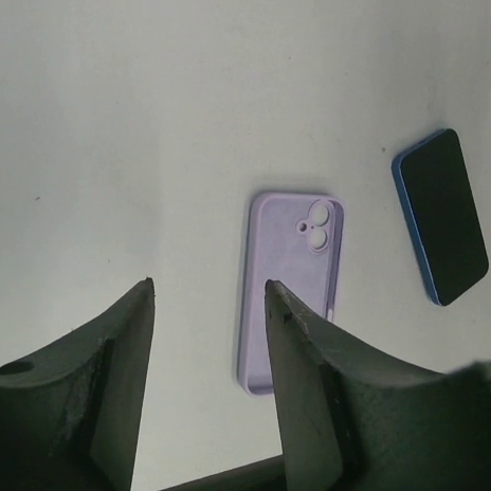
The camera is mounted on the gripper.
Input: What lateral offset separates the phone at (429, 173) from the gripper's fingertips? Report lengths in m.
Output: Should be 0.18 m right.
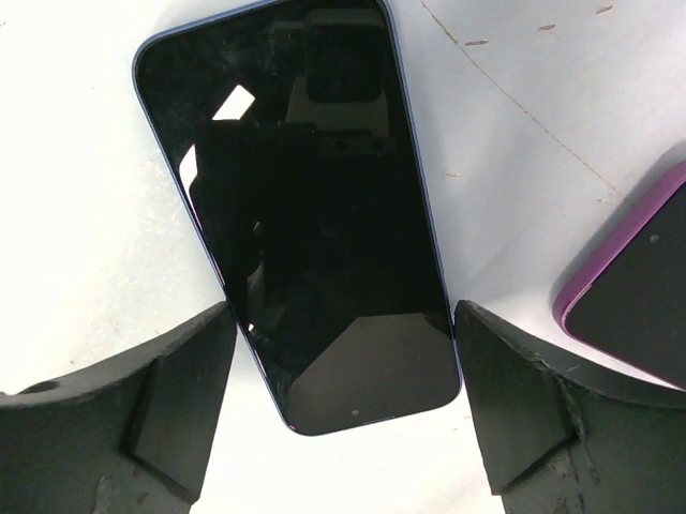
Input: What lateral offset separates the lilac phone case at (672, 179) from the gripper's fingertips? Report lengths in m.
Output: Should be 0.10 m right.
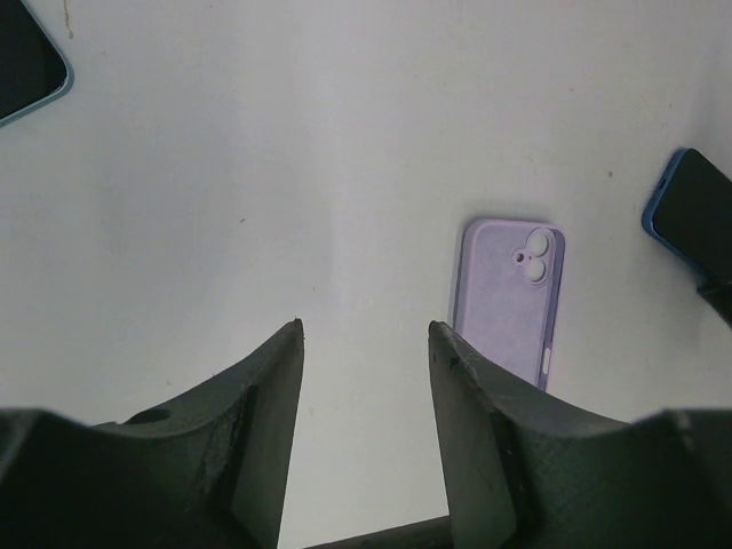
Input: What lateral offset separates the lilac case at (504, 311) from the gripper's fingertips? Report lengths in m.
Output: Should be 0.09 m right.
